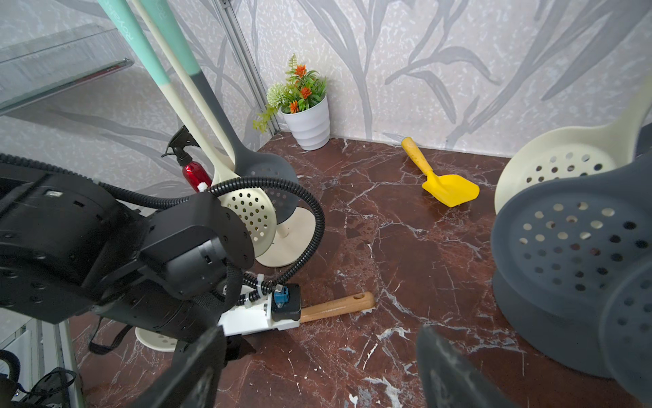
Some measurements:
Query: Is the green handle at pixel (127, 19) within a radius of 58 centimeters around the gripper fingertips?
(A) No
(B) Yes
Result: (B)
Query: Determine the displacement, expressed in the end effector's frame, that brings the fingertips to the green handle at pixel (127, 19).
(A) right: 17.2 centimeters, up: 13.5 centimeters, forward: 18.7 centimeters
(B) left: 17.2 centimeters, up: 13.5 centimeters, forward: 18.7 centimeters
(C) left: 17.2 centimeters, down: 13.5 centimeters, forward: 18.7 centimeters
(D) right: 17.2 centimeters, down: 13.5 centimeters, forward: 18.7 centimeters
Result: (B)
